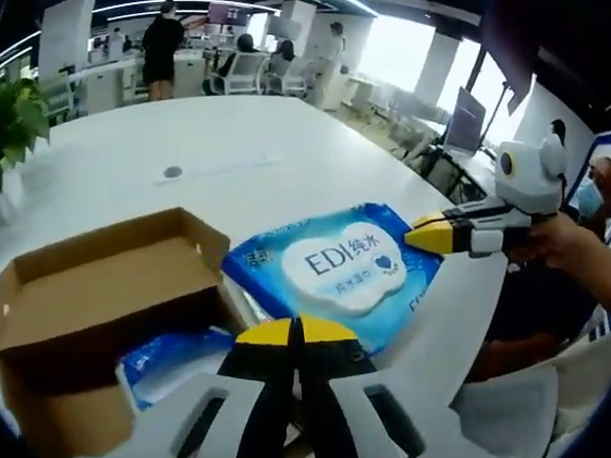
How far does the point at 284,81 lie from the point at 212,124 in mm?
2636

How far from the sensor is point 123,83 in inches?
70.36

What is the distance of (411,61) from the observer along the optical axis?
347.1cm

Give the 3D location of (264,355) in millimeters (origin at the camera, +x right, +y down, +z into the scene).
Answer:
(-14, 45, 73)

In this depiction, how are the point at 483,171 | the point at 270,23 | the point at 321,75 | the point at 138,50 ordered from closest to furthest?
the point at 483,171, the point at 138,50, the point at 270,23, the point at 321,75

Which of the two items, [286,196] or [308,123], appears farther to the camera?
[308,123]

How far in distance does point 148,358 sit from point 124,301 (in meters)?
0.05

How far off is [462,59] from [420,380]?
514.6cm

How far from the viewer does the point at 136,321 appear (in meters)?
0.14

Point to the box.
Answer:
[93,294]

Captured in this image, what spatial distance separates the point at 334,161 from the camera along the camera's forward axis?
589mm

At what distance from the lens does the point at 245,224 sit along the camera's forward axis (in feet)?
1.15

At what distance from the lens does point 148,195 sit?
1.097 ft

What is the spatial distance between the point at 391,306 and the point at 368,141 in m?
0.77

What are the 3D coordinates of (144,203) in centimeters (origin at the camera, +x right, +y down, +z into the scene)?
(-27.2, -3.9, 31.9)

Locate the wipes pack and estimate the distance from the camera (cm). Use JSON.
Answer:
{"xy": [341, 270], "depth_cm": 15.9}

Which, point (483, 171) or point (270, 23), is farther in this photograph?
point (270, 23)

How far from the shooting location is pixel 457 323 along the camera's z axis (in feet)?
0.99

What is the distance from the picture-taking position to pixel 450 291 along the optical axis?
1.163 ft
